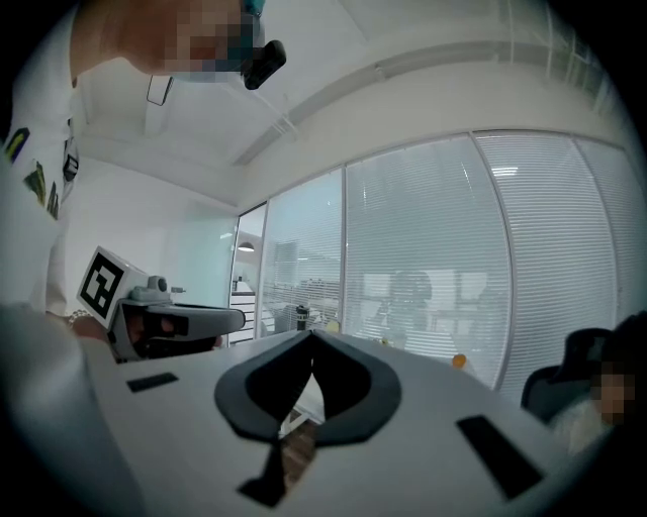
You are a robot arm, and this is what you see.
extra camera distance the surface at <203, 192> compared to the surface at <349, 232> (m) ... 0.89
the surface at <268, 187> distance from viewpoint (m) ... 1.98
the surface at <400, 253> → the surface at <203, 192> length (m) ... 2.98
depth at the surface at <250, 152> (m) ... 2.39
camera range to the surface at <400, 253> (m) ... 0.96
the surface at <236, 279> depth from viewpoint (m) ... 2.44
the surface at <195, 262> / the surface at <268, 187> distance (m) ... 1.58
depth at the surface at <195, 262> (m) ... 1.93
